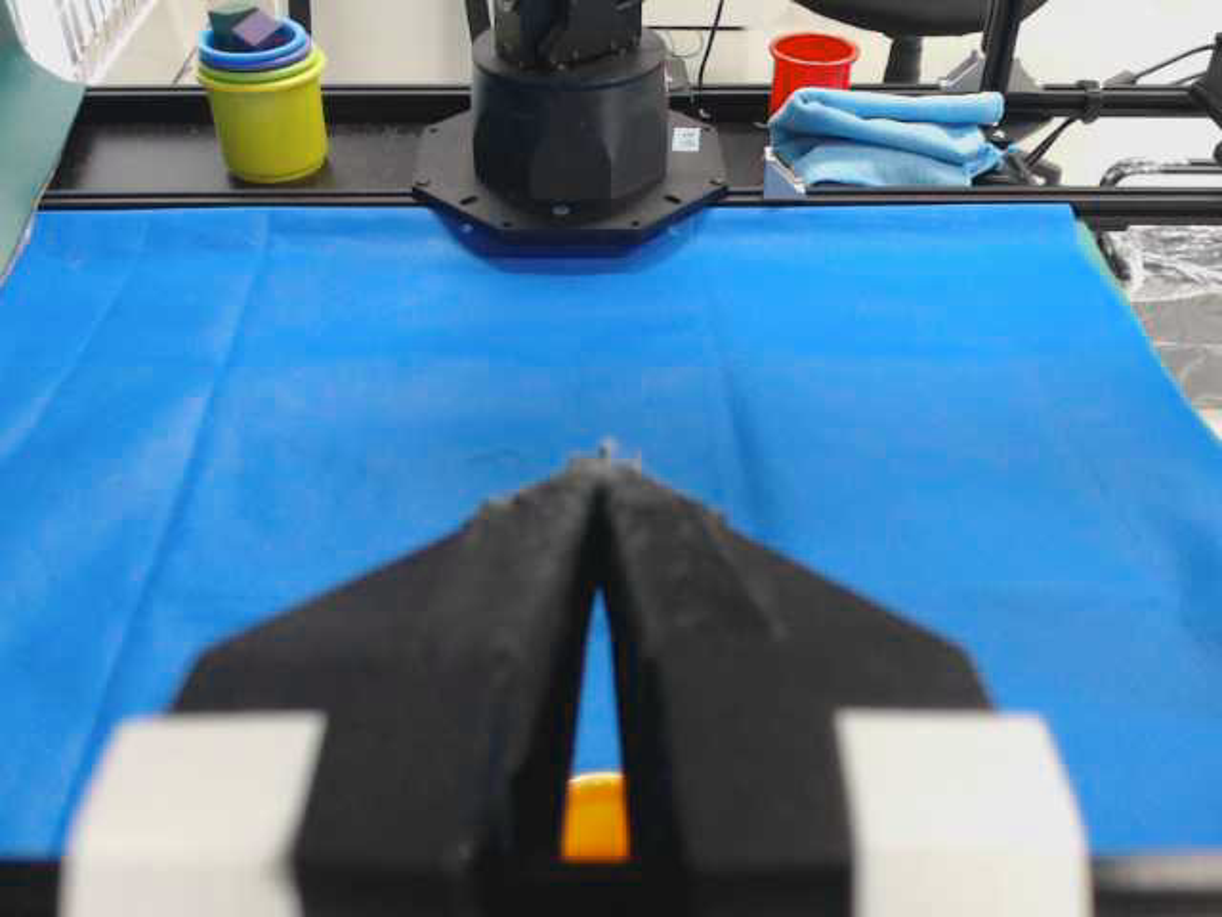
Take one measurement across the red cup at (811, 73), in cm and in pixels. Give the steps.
Physical size ≈ 5.9 cm
Endpoints: (774, 73), (850, 73)
Size in pixels = 850 - 774 = 76 px
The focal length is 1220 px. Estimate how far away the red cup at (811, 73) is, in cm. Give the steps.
Depth = focal length · physical size / size in pixels = 1220 · 5.9 / 76 = 94.7 cm
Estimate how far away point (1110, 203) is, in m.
0.853
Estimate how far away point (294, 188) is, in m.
0.877
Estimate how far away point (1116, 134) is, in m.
1.754
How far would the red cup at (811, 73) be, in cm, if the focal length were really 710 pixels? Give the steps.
Depth = focal length · physical size / size in pixels = 710 · 5.9 / 76 = 55.1 cm
